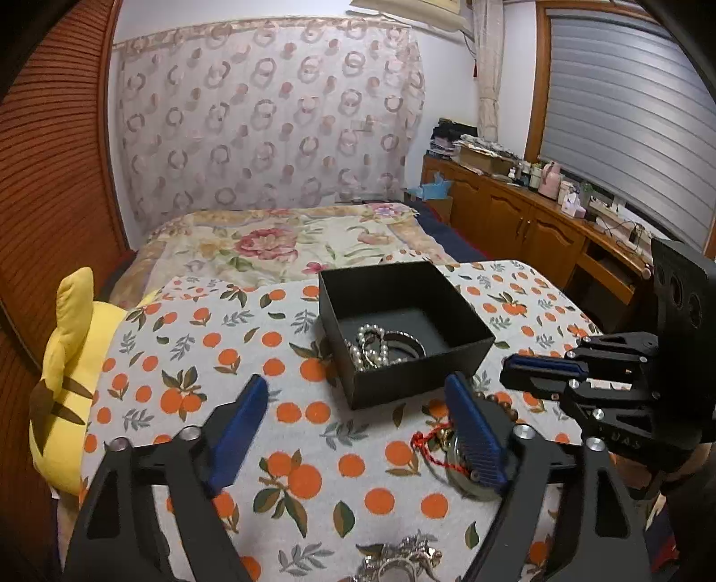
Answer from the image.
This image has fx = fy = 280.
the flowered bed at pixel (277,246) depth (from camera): 102.4 cm
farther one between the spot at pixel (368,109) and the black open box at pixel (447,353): The spot at pixel (368,109)
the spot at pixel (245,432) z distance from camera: 8.6 cm
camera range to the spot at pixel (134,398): 18.7 cm
